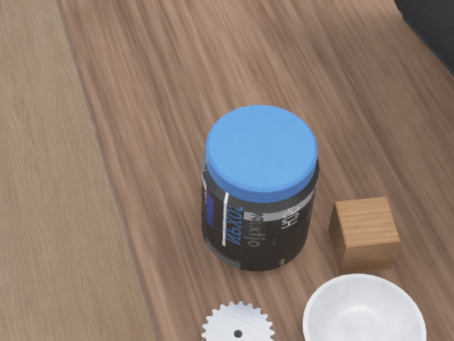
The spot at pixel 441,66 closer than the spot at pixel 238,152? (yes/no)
no
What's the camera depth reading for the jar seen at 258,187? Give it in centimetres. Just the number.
47.7
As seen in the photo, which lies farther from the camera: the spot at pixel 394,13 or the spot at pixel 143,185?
spot at pixel 394,13
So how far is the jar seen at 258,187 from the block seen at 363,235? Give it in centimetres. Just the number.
9.3
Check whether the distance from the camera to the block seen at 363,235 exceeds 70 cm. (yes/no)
no
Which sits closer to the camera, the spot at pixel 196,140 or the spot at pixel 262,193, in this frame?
spot at pixel 262,193
